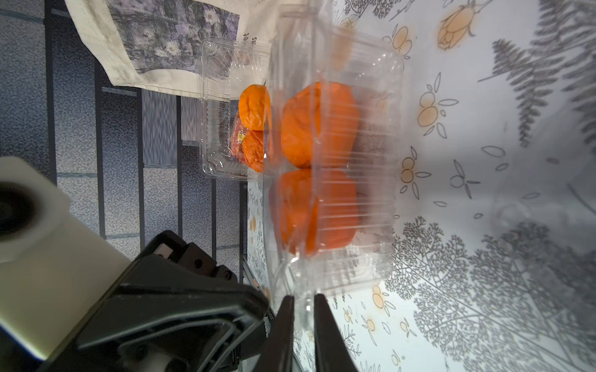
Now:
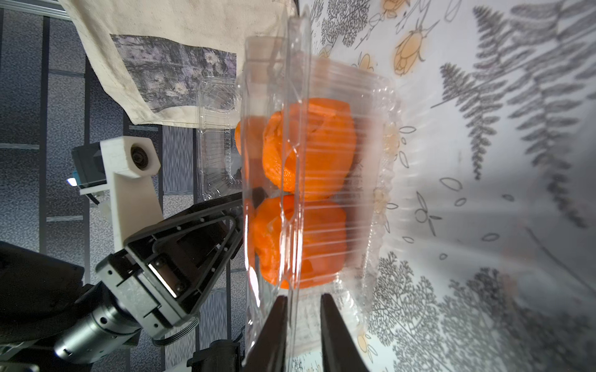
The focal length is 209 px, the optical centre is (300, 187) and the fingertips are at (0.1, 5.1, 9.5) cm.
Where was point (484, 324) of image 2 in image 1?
[516, 268]
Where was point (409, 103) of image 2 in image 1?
[452, 77]
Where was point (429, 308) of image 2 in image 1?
[458, 261]
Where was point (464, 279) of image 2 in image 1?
[499, 233]
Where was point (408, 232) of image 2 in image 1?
[440, 197]
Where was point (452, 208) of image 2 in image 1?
[492, 172]
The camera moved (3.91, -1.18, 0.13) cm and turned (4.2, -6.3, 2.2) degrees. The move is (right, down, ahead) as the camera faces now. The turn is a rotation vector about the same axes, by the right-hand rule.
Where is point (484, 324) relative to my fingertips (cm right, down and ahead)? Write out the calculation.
In image 1: (516, 268)
Lens distortion: small
Without the rotation = (516, 268) rotated by (-4.2, 6.3, -2.2) degrees = (583, 289)
Parallax in x = 583 − 484 = 99 px
Pixels from centre = 583 − 300 = 283 px
Depth = (focal length × move right − pixels from centre × move ahead) / parallax = (209 × 3.91 − 283 × 0.13) / 99 = (817.19 − 36.79) / 99 = 780.4 / 99 = 7.9 cm
Right of the camera ≈ 7.0 cm
Down from the camera ≈ 4.8 cm
Offset = (right, down, depth) − fingertips = (7.0, 4.8, 7.9) − (0.1, 5.1, 9.5) = (6.9, -0.3, -1.6) cm
If I closed now, would that point be between the fingertips? no
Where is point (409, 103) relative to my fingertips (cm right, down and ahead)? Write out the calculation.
In image 1: (452, 77)
Lens distortion: small
Without the rotation = (452, 77) rotated by (-4.2, 6.3, -2.2) degrees = (479, 81)
Parallax in x = 479 − 409 = 70 px
Pixels from centre = 479 − 300 = 179 px
Depth = (focal length × move right − pixels from centre × move ahead) / parallax = (209 × 3.91 − 179 × 0.13) / 70 = (817.19 − 23.27) / 70 = 793.92 / 70 = 11.3 cm
Right of the camera ≈ 5.9 cm
Down from the camera ≈ -4.2 cm
Offset = (right, down, depth) − fingertips = (5.9, -4.2, 11.3) − (0.1, 5.1, 9.5) = (5.8, -9.3, 1.8) cm
If I closed now, would that point be between the fingertips? no
